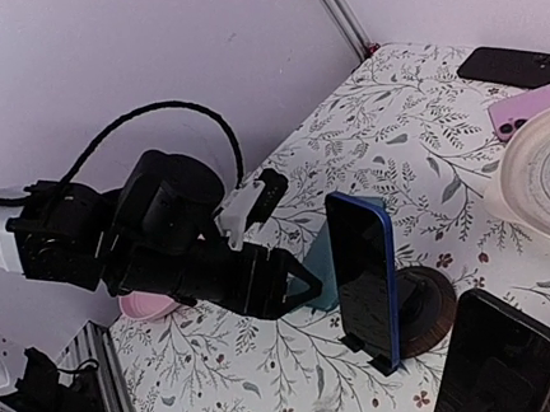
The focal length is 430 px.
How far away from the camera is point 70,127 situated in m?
0.624

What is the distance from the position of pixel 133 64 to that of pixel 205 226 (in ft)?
1.363

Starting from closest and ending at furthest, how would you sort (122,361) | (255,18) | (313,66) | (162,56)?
(122,361)
(162,56)
(255,18)
(313,66)

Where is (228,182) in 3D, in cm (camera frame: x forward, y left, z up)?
(78.3, 8.4, 4.3)

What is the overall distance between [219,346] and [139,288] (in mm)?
182

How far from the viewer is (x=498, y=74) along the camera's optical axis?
1.640 feet

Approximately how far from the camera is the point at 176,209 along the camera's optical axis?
1.024 ft

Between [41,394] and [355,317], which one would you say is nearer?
[355,317]

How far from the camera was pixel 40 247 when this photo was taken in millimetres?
302

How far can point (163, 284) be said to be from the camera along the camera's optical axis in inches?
14.02

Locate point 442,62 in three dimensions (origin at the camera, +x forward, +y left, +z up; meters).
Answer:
(0.602, -0.251, 0.221)

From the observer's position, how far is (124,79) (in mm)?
639

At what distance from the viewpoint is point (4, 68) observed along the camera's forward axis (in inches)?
21.44

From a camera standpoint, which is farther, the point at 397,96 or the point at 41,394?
the point at 397,96

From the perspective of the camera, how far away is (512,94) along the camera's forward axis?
1.546ft

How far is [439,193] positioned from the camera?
0.445 m

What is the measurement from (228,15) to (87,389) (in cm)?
64.1

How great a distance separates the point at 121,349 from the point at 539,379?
587mm

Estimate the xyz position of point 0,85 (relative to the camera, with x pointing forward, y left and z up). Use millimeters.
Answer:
(550, 413, 186)

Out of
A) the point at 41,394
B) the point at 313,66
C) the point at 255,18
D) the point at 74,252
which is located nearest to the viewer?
the point at 74,252

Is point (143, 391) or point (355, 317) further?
point (143, 391)

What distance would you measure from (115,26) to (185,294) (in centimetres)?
45.7

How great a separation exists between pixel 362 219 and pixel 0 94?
569 mm
